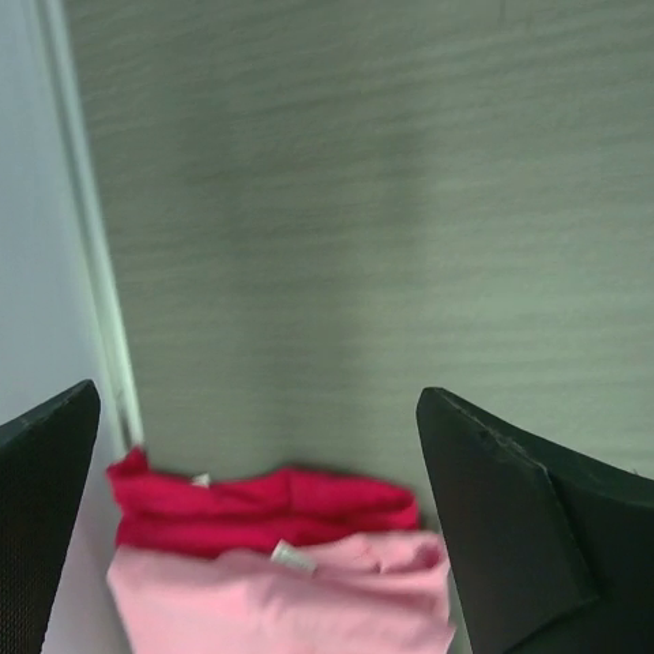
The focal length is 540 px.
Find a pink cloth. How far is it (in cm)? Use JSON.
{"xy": [372, 598], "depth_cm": 34.5}
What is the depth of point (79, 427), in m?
0.132
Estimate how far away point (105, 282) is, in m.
0.391
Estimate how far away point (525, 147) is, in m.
0.296
